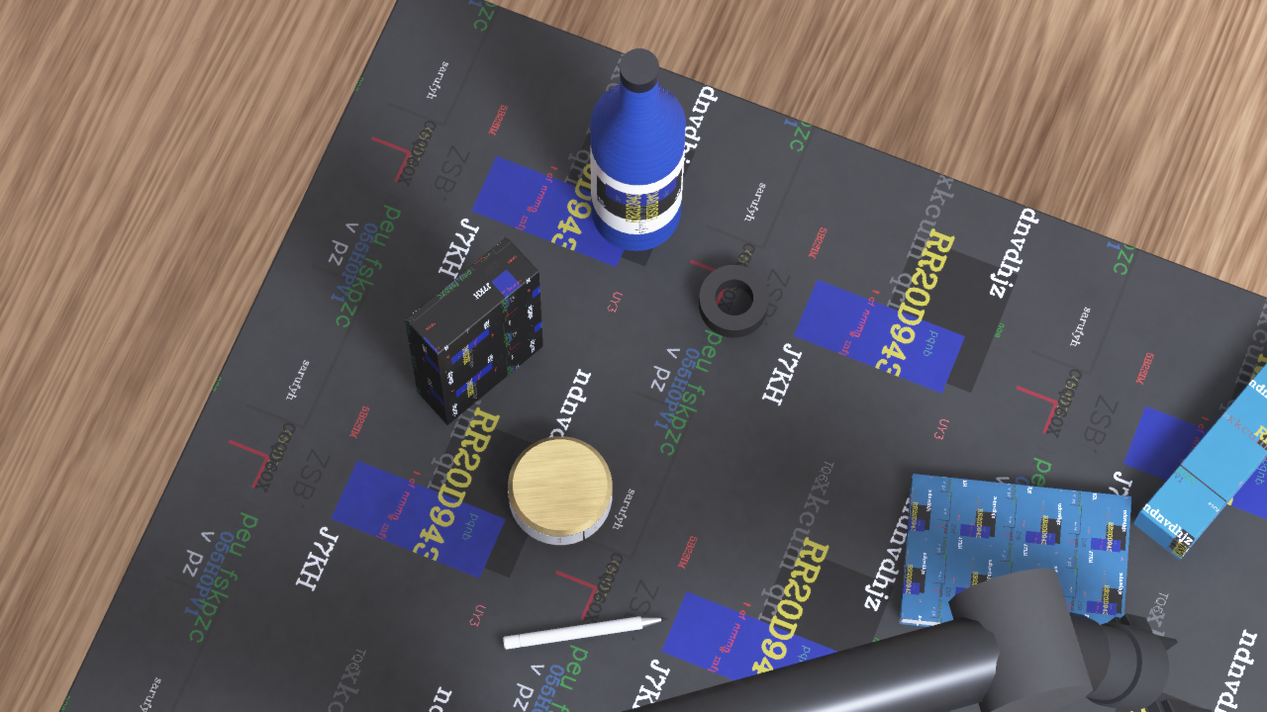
The distance between the camera and the book at 1010,539 comes out to 278 cm.
In camera coordinates, the bottle at 636,157 has a depth of 270 cm.
The camera sees the spot at 1068,661 at a depth of 248 cm.
